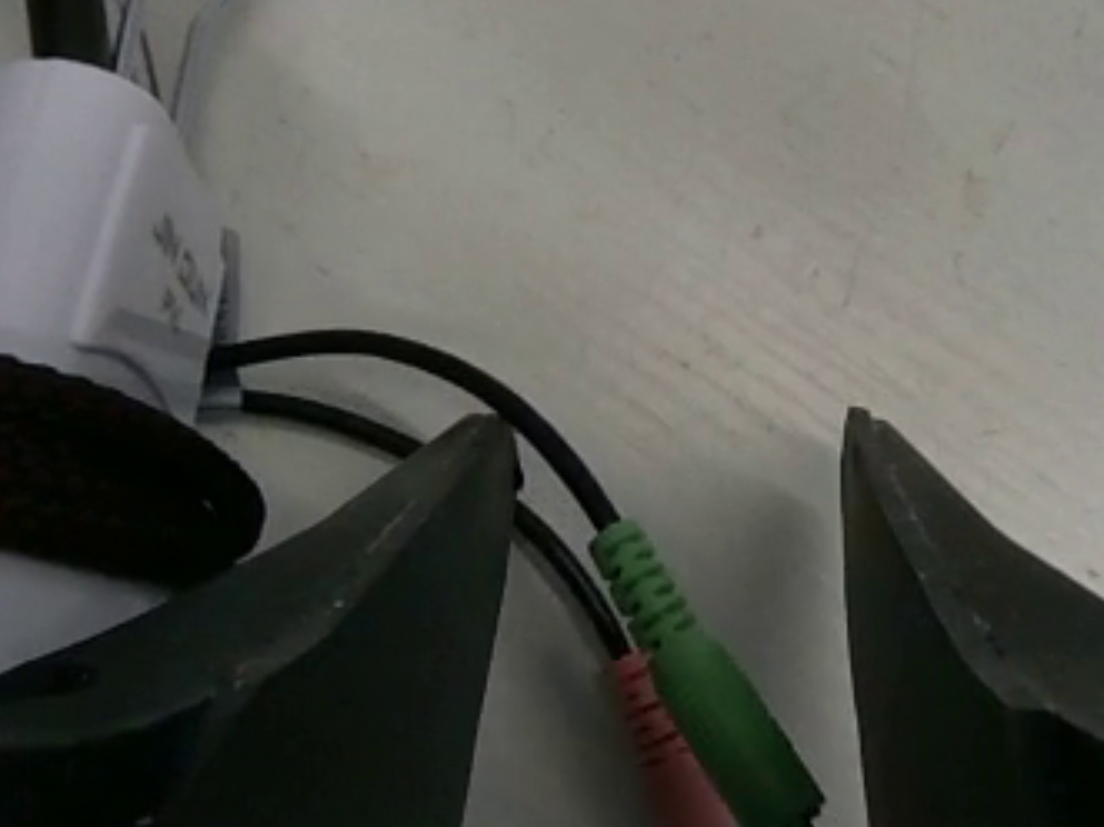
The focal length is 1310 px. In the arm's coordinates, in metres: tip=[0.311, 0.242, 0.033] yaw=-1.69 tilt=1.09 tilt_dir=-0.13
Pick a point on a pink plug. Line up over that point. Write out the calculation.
Pink plug: pixel (682, 808)
Where the gripper would land: (674, 464)
Error right in the image ~ 0.002 m
Error up in the image ~ -0.042 m
Image right, in the arm's axes = (cos(yaw), sin(yaw)) = (cos(-1.69), sin(-1.69)) = (-0.119, -0.993)
Image up, in the arm's axes = (-sin(yaw), cos(yaw)) = (0.993, -0.119)
Move = error right * image right + error up * image up = 0.002 * (-0.119, -0.993) + (-0.042) * (0.993, -0.119) = (-0.042, 0.003) m
Target = tip + move = (0.311, 0.242) + (-0.042, 0.003) = (0.269, 0.245) m
Length of the move = sqrt((-0.042)**2 + 0.003**2) = 0.042 m
Lined up before the move (within 0.02 m)? 0.042 >= 0.02, so no
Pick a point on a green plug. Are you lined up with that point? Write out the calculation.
Green plug: pixel (702, 695)
Where the gripper would land: (674, 464)
Error right in the image ~ 0.004 m
Error up in the image ~ -0.029 m
Image right, in the arm's axes = (cos(yaw), sin(yaw)) = (cos(-1.69), sin(-1.69)) = (-0.119, -0.993)
Image up, in the arm's axes = (-sin(yaw), cos(yaw)) = (0.993, -0.119)
Move = error right * image right + error up * image up = 0.004 * (-0.119, -0.993) + (-0.029) * (0.993, -0.119) = (-0.029, -0.001) m
Target = tip + move = (0.311, 0.242) + (-0.029, -0.001) = (0.282, 0.241) m
Length of the move = sqrt((-0.029)**2 + (-0.001)**2) = 0.029 m
Lined up (within 0.02 m)? 0.029 >= 0.02, so no
